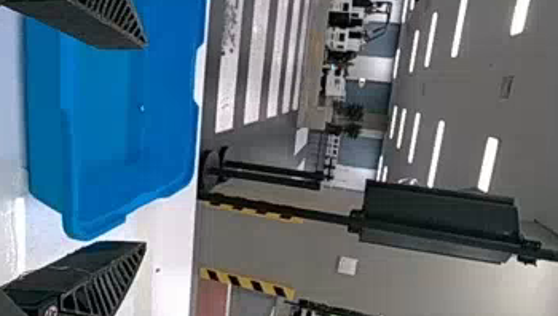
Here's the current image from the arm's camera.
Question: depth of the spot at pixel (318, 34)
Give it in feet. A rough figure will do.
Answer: around 23 feet

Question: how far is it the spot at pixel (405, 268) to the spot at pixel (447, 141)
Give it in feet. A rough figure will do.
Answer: around 13 feet

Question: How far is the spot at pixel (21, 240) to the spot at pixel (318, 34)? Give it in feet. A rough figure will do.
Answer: around 24 feet

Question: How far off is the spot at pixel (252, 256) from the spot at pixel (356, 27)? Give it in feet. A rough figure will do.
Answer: around 28 feet

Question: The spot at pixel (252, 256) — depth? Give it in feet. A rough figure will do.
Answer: around 9 feet

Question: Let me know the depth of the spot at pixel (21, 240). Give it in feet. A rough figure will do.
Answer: around 1 foot

